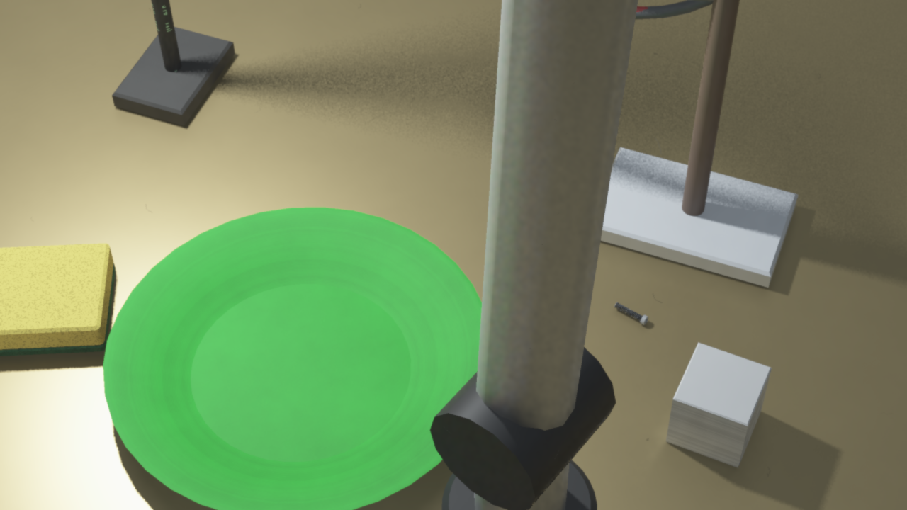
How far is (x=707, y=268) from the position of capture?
1040 millimetres

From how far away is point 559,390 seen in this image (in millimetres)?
767

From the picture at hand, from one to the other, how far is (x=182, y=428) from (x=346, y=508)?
0.402 feet

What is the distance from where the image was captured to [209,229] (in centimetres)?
104.1

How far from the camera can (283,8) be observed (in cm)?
121.9

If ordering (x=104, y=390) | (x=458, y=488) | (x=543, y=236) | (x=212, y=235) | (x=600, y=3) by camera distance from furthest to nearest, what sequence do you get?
(x=212, y=235) → (x=104, y=390) → (x=458, y=488) → (x=543, y=236) → (x=600, y=3)

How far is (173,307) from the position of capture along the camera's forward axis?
1011 mm

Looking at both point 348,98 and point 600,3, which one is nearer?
point 600,3

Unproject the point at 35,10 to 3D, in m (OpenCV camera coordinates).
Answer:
(-0.324, -0.190, 1.220)

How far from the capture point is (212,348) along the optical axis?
39.41 inches

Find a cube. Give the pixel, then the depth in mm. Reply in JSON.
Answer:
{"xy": [718, 404], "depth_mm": 919}

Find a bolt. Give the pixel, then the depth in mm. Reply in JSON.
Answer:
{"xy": [632, 313], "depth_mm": 1015}

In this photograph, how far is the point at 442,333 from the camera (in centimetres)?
99.7

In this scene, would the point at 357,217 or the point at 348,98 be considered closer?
the point at 357,217

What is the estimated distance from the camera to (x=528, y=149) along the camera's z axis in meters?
0.63

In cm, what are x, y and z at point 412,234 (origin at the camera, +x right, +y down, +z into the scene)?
(-2.7, -1.4, 103.7)

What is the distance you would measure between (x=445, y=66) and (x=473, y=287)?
0.766 feet

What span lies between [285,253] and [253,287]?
0.03 meters

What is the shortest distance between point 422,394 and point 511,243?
0.31 meters
